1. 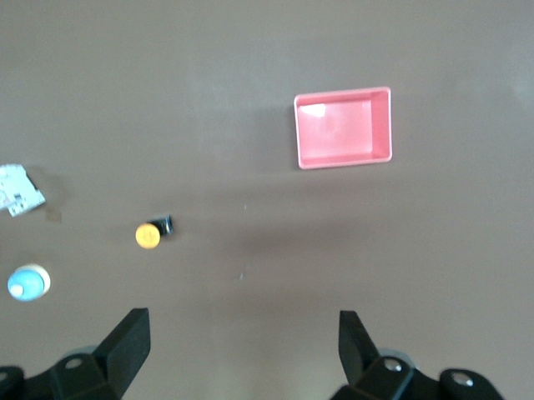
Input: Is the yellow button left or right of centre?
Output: left
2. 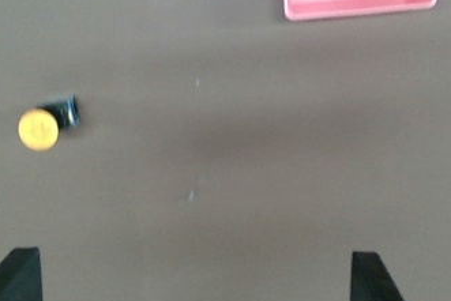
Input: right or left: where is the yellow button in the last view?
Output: left
